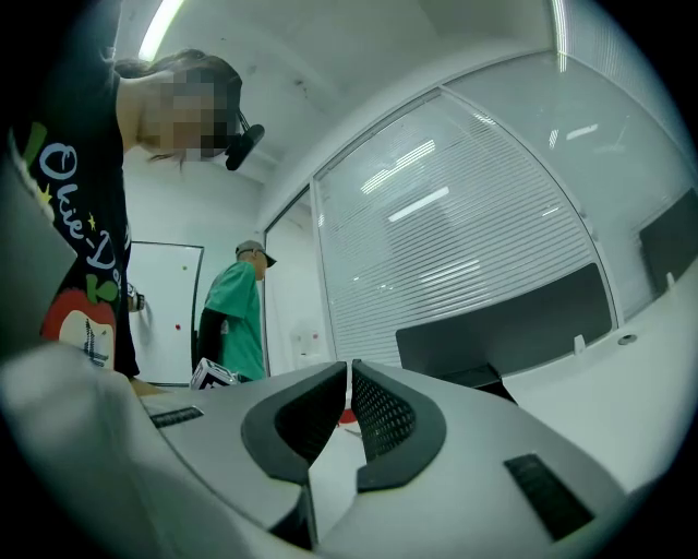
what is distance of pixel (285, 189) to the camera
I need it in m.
roughly 1.546 metres
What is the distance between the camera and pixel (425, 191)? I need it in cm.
roughly 68.0 centimetres
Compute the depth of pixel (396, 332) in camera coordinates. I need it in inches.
roughly 24.7 inches
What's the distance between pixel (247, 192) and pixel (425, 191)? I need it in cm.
roughly 219.0 centimetres
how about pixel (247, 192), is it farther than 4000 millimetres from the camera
no
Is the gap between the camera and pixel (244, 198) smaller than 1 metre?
no
